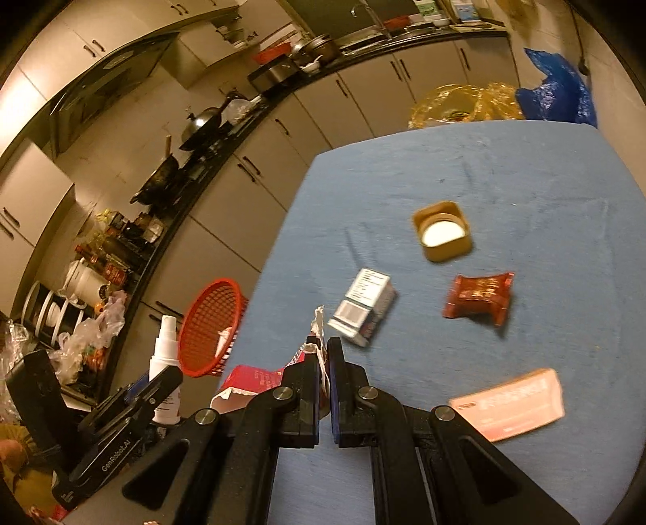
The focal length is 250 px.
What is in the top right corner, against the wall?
It is a crumpled blue plastic bag.

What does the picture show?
A black two-fingered gripper holds a torn wrapper over a blue-covered table with a few small items on it, in a kitchen with pale cabinets and a dark countertop.

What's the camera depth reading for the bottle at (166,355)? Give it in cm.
Approximately 17.0 centimetres.

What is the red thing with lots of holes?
It is a plastic basket.

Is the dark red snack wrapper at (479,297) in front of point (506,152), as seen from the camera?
Yes.

